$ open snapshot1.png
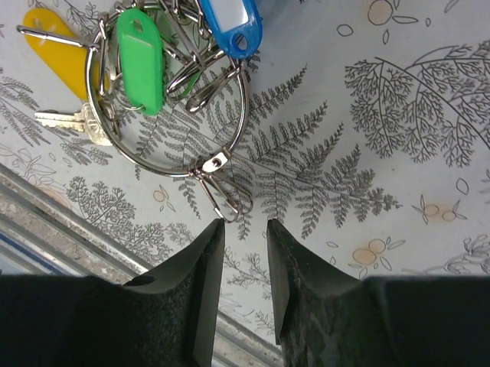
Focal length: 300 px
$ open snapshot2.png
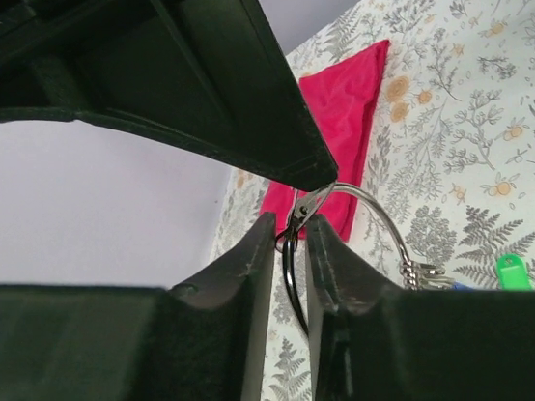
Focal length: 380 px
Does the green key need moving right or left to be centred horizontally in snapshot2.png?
left
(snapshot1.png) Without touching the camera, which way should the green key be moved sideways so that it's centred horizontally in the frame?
right
